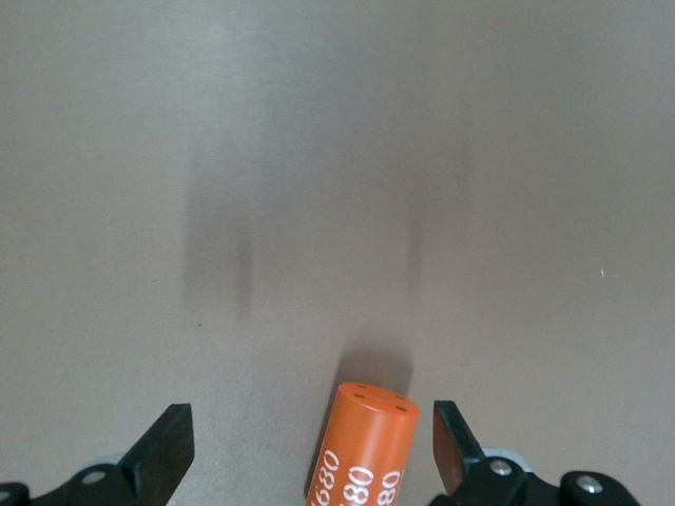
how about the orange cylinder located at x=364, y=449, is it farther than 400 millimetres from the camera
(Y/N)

N.

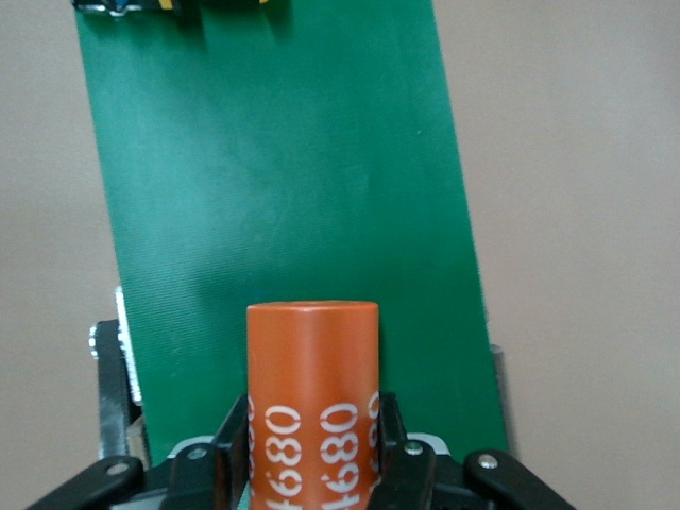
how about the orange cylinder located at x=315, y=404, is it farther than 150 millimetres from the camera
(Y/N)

N.

